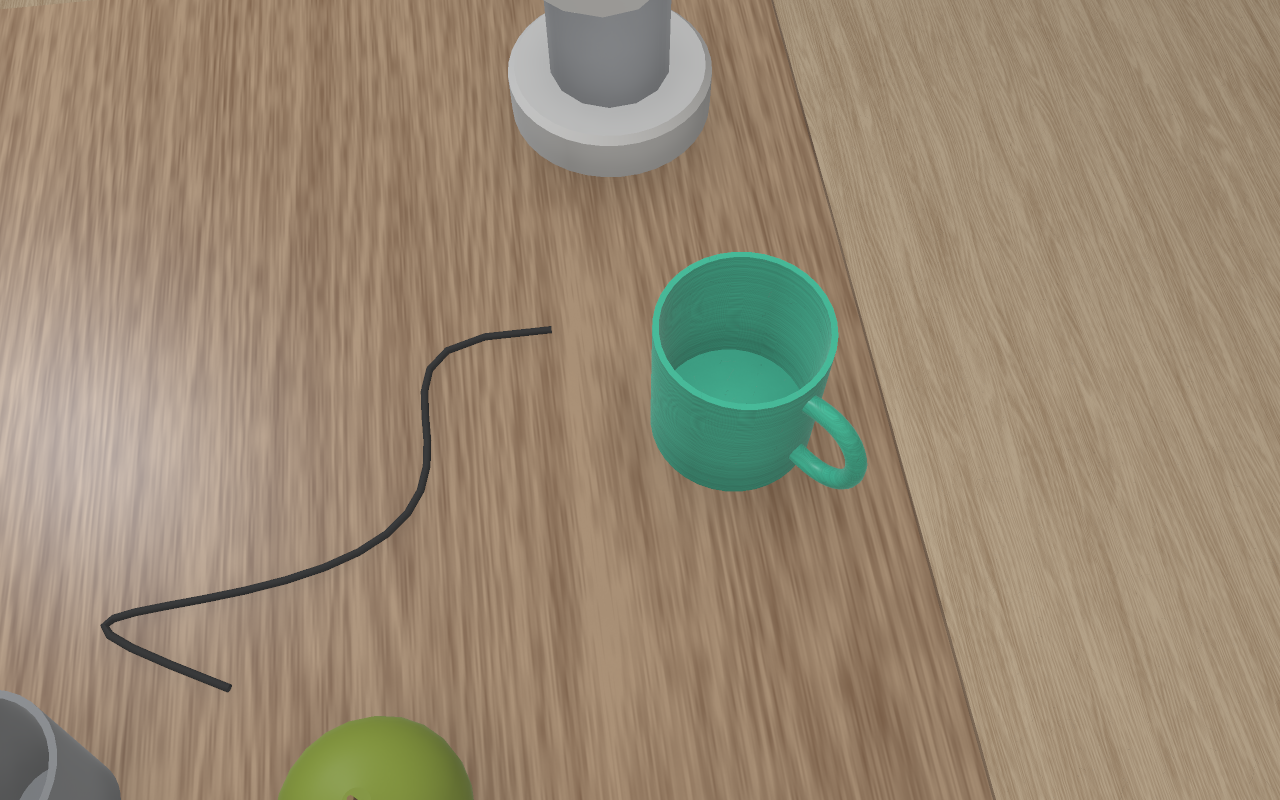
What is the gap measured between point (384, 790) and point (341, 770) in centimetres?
1.9

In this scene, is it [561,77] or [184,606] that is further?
[561,77]

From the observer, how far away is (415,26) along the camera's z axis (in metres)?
0.72

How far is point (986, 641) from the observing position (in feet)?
4.38

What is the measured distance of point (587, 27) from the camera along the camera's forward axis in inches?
23.15

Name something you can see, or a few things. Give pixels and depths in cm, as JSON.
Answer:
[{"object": "mug", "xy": [746, 357], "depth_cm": 59.5}]

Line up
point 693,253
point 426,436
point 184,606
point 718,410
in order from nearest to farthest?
point 718,410 → point 184,606 → point 426,436 → point 693,253

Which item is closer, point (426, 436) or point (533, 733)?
point (533, 733)

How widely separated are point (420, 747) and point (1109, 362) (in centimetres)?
131.2

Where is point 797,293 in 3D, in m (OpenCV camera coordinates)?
(0.075, -0.051, 0.530)

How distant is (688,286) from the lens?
52.9 centimetres

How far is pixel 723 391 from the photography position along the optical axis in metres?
0.58

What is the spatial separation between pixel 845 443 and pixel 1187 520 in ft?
3.61

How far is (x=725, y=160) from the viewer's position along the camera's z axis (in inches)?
26.16

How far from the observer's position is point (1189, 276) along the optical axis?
1.59 m

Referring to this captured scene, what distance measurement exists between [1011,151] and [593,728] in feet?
4.67

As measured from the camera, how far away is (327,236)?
2.092 ft

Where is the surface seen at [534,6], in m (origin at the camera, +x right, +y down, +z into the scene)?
(-0.069, -0.256, 0.725)
